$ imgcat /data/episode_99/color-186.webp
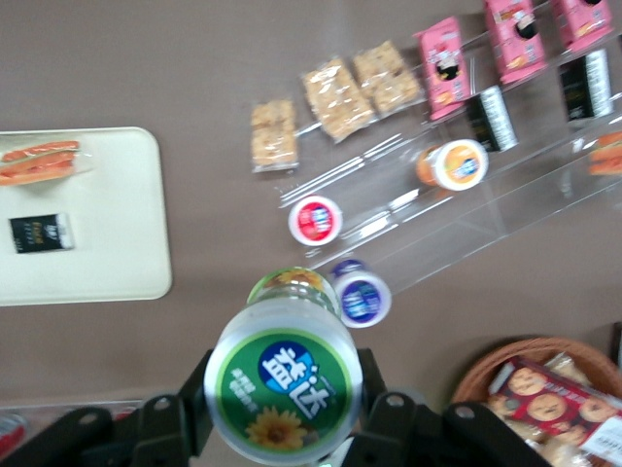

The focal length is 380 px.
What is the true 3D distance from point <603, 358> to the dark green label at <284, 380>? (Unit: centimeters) 67.3 centimeters
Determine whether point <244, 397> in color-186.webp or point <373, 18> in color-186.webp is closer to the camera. point <244, 397> in color-186.webp
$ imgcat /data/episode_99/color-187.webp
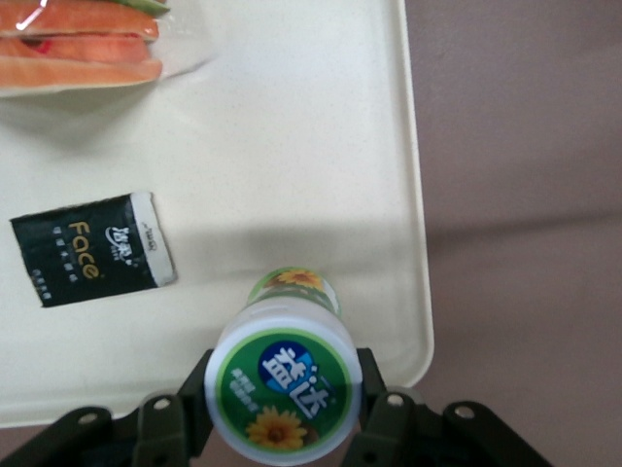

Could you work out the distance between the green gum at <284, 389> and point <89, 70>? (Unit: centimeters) 16.0 centimeters
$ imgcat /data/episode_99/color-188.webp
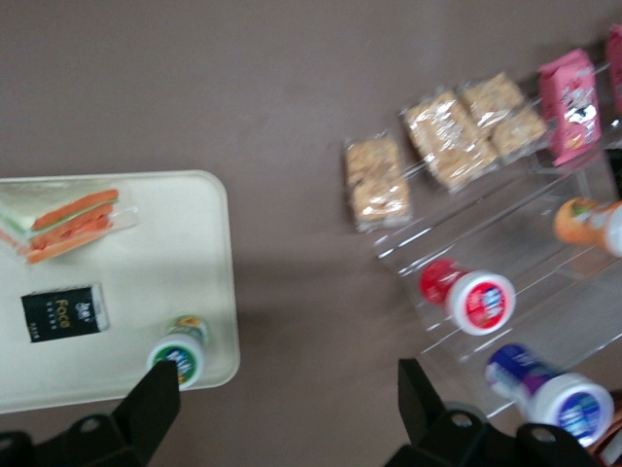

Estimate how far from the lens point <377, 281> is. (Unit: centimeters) 49.2 centimeters
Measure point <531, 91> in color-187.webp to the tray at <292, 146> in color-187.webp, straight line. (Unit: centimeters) 13.2 centimeters
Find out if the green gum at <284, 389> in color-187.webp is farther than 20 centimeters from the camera no
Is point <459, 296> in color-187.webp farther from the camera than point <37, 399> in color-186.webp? no
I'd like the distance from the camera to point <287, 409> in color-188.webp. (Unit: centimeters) 49.6 centimeters
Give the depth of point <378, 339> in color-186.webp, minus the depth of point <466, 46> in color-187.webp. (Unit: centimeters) 42.8 centimeters
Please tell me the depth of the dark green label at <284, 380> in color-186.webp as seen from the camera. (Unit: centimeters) 12.1 centimeters
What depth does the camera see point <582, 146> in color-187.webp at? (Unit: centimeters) 20.3 centimeters
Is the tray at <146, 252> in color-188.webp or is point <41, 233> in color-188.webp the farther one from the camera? the tray at <146, 252> in color-188.webp
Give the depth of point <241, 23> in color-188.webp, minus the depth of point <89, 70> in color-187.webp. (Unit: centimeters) 26.0 centimeters
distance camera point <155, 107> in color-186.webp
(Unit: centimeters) 55.9 centimeters
